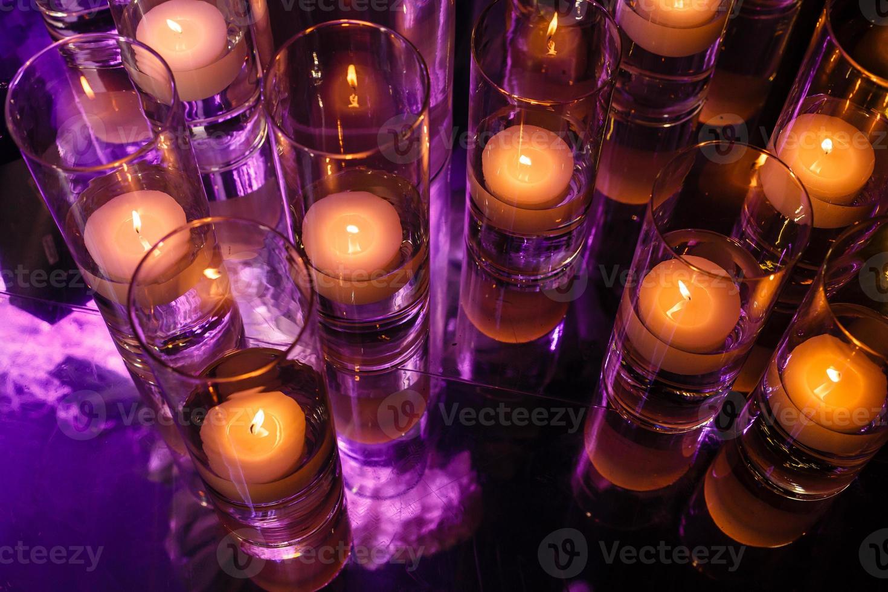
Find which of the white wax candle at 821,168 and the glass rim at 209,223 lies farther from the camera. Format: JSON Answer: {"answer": "white wax candle"}
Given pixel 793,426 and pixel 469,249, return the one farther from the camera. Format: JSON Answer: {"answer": "pixel 469,249"}
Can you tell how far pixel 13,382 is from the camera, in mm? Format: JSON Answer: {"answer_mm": 754}
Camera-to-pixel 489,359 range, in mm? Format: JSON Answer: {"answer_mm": 763}
